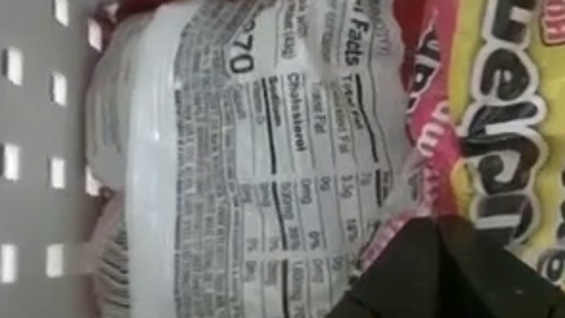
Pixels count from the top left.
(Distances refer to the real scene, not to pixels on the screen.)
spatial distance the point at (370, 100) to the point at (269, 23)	28 mm
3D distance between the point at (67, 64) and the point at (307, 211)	73 mm
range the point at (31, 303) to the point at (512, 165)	101 mm
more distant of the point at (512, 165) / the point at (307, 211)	the point at (307, 211)
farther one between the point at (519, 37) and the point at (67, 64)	the point at (67, 64)
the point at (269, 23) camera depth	128 mm
